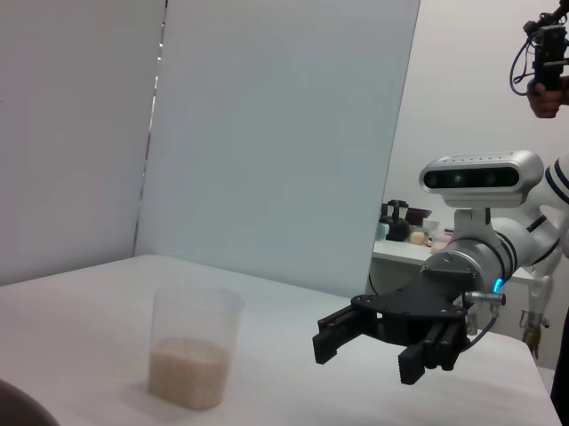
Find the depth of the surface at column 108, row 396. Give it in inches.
The surface at column 108, row 396 sits about 15.7in away.
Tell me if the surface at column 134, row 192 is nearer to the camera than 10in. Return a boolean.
False
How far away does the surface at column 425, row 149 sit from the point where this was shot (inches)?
Estimated at 103.9in.
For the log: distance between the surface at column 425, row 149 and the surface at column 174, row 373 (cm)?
They're about 241.3cm apart.
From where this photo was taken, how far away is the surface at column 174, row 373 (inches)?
Looks like 15.8in.
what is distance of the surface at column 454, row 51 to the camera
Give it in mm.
2583mm.
